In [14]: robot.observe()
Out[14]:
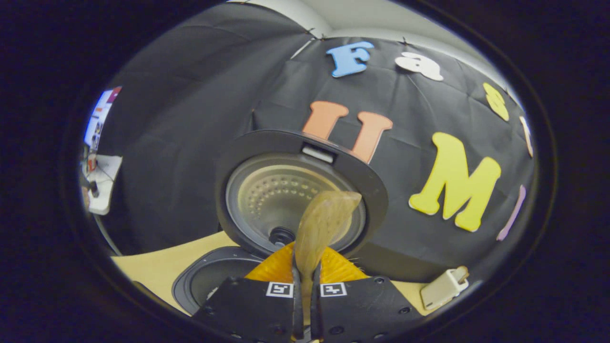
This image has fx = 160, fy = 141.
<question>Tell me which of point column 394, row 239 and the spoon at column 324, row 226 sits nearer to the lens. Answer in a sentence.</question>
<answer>Out of point column 394, row 239 and the spoon at column 324, row 226, closest to the camera is the spoon at column 324, row 226.</answer>
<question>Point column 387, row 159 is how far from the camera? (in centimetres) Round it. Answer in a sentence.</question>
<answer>Point column 387, row 159 sits 45 centimetres from the camera.</answer>
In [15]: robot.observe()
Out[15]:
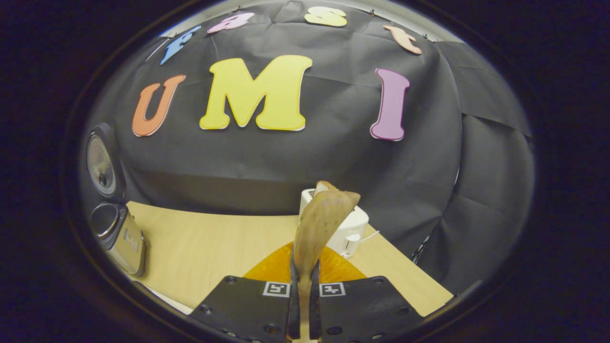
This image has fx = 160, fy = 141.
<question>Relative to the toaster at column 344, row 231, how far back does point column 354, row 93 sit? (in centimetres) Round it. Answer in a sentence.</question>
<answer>The camera's distance to point column 354, row 93 is greater than its distance to the toaster at column 344, row 231 by 8 centimetres.</answer>
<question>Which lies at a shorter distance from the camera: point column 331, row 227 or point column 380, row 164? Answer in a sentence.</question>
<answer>In this photo, of point column 331, row 227 and point column 380, row 164, the one closer to the camera is point column 331, row 227.</answer>
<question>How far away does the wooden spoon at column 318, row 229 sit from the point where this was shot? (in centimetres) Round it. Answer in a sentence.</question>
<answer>The z-distance from the camera to the wooden spoon at column 318, row 229 is 9 centimetres.</answer>
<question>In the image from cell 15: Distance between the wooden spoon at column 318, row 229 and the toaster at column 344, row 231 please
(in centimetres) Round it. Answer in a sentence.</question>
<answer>Measured in 3D, the distance from the wooden spoon at column 318, row 229 to the toaster at column 344, row 231 is 24 centimetres.</answer>
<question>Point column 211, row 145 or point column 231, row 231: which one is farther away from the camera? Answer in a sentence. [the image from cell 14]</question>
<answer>Of point column 211, row 145 and point column 231, row 231, the camera is farther from point column 211, row 145.</answer>
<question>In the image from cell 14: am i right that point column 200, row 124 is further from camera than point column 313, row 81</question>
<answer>no</answer>
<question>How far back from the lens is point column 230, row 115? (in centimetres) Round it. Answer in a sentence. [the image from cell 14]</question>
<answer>Along the camera's viewing axis, point column 230, row 115 is 57 centimetres out.</answer>
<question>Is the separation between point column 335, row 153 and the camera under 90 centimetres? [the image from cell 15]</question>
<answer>yes</answer>
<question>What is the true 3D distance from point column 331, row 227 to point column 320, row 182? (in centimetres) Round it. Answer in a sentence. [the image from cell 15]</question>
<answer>distance from point column 331, row 227 to point column 320, row 182 is roughly 35 centimetres</answer>
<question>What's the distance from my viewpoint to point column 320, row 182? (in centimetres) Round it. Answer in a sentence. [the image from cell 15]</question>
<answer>By my estimate, point column 320, row 182 is 44 centimetres from the camera.</answer>
